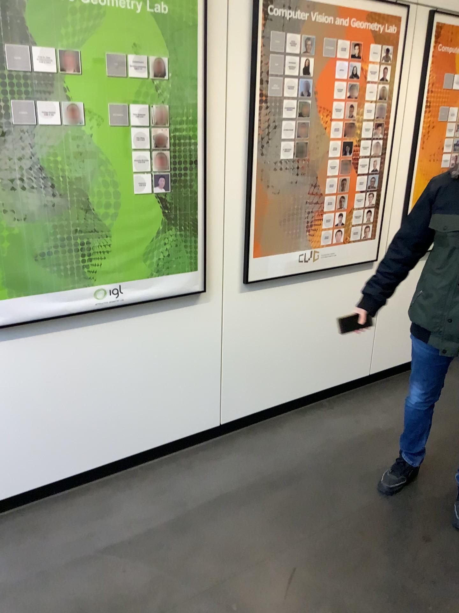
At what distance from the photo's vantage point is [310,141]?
95.7 inches

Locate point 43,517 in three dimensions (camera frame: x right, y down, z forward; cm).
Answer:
(-78, 91, 213)

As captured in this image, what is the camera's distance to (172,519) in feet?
7.04

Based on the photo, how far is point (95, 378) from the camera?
221 centimetres

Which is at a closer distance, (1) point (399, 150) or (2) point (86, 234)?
(2) point (86, 234)

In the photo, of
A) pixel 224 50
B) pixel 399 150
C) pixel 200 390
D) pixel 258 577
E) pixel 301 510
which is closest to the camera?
pixel 258 577

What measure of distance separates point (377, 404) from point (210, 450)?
1111 millimetres

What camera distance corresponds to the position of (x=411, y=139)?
2805 millimetres

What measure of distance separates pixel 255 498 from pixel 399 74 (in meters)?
2.19

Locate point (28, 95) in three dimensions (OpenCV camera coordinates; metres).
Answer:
(-0.67, -0.69, 1.72)

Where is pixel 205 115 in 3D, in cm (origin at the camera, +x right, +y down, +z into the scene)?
(-10, -76, 211)

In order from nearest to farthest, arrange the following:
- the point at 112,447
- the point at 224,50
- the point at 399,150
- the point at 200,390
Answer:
the point at 224,50
the point at 112,447
the point at 200,390
the point at 399,150

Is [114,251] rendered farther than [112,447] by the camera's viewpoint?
No

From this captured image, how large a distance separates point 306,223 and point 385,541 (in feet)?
4.82

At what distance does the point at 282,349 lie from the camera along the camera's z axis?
2.77 metres

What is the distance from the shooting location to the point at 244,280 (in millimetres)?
2482

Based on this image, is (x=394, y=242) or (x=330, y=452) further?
(x=330, y=452)

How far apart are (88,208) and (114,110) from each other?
38 cm

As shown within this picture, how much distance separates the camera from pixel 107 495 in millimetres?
2262

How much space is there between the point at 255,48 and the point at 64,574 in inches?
86.6

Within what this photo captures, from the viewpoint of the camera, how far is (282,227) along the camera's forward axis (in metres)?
2.49

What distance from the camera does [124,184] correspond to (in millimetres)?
2002

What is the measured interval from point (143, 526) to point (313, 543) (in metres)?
0.69
